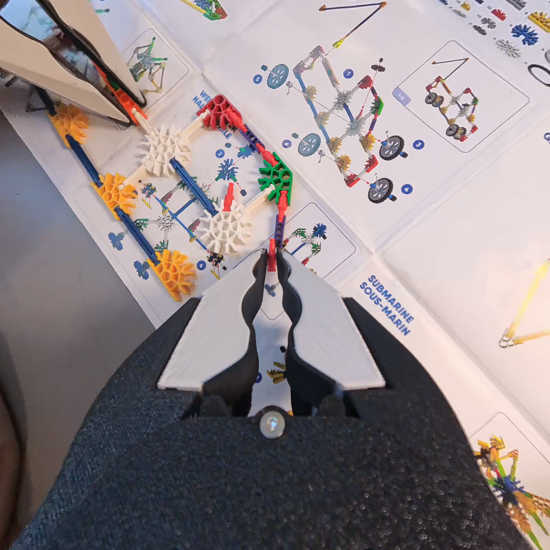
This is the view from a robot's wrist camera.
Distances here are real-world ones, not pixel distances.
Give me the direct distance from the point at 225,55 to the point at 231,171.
9.2 cm.
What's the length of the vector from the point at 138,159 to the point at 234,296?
15.4 cm.
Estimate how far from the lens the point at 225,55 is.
17.6 cm.
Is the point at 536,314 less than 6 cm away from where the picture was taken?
No.
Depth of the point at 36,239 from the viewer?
18.0 cm.
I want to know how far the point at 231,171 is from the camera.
16.8 cm.
